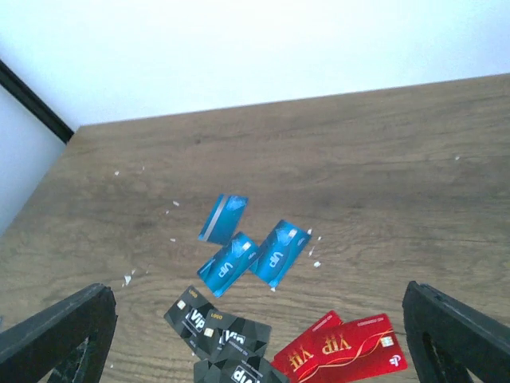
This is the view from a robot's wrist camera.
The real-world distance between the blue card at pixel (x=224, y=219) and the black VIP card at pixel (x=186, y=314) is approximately 146 mm.
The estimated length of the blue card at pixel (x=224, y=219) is 82 mm.
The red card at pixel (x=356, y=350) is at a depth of 321 mm.
